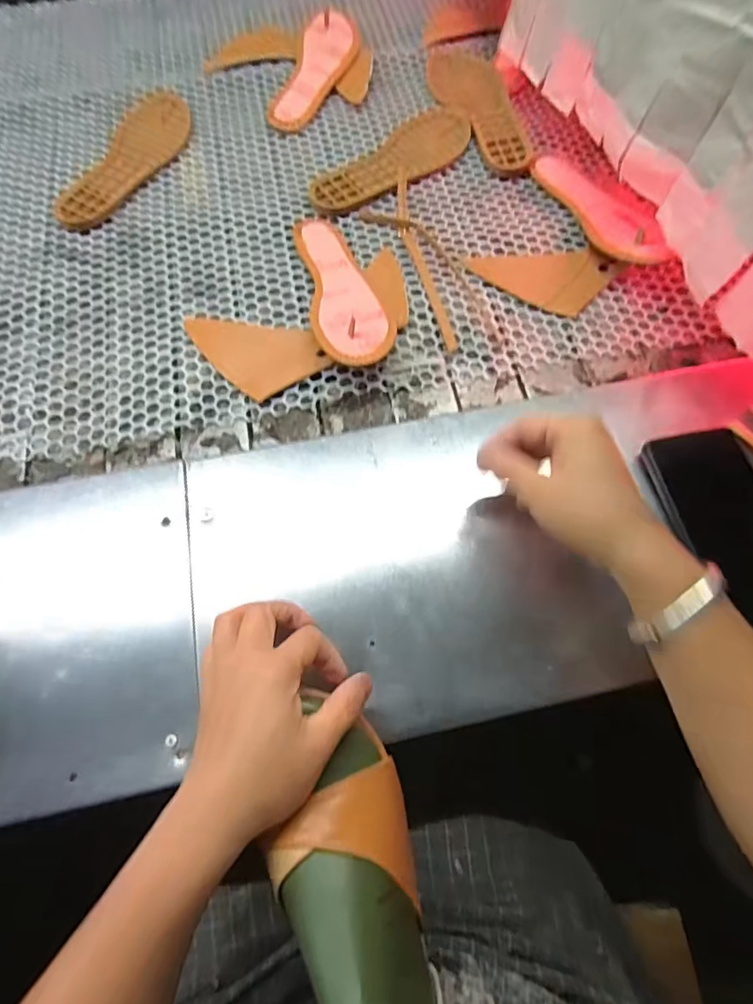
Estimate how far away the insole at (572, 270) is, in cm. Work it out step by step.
Opposite edges: (530, 167), (670, 260)
True size: about 18.0 cm
Size in the image = sqrt((670 - 530)^2 + (260 - 167)^2) = 168 px
Focal length: about 510 px
Distance from the camera = focal length * true size / size in the image = 510 * 18.0 / 168 = 54.6 cm
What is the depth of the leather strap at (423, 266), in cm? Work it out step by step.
Opposite edges: (398, 184), (451, 353)
True size: about 18.6 cm
Size in the image = sqrt((451 - 398)^2 + (353 - 184)^2) = 177 px
Distance from the camera = focal length * true size / size in the image = 510 * 18.6 / 177 = 53.6 cm
